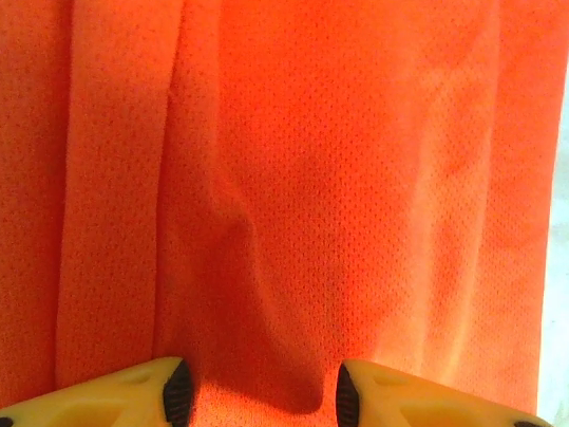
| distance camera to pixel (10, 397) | 7.7 cm |
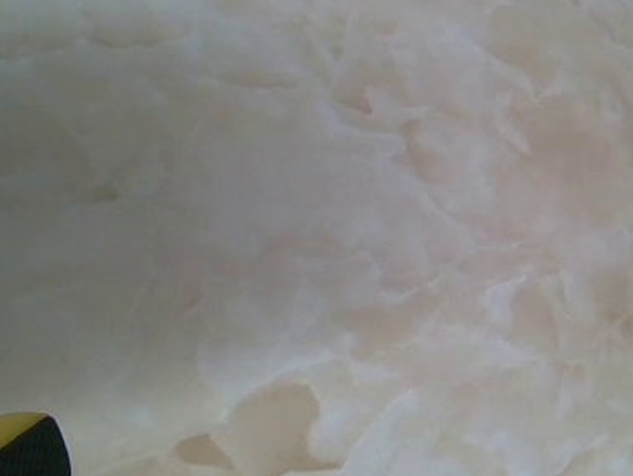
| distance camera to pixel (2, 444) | 8.7 cm |
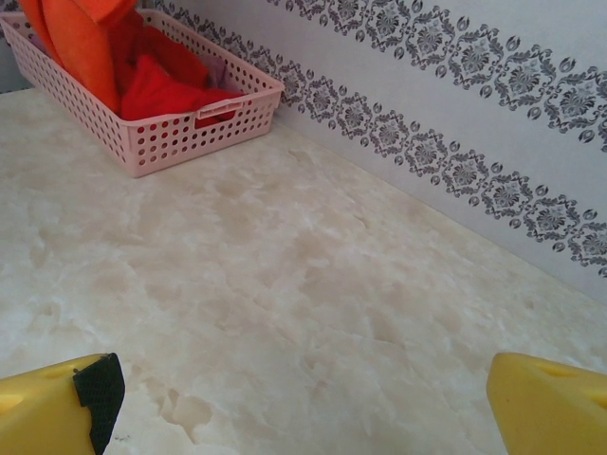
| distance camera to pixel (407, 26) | 46.0 cm |
